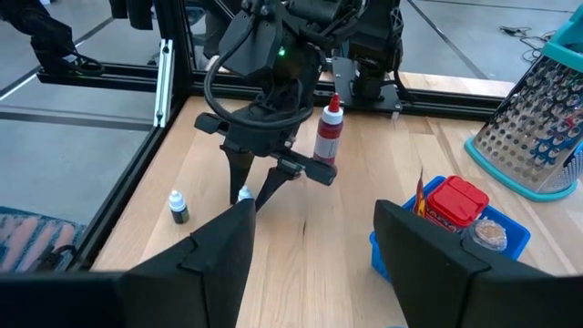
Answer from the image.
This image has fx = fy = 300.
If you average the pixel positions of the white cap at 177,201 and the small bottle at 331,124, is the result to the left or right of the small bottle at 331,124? left
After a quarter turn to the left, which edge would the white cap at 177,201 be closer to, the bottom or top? bottom
